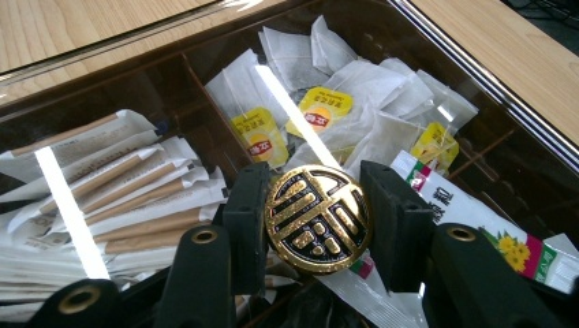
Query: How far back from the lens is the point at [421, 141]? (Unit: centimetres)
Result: Maybe 16.6 cm.
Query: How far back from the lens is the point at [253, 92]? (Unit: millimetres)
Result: Estimated at 158 mm.
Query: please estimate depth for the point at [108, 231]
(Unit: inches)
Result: The point at [108, 231] sits about 4.9 in away.
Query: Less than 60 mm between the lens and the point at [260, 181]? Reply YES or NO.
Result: NO
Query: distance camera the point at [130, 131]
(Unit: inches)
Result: It's 5.5 in away.
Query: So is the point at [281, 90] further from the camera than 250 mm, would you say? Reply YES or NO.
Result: NO
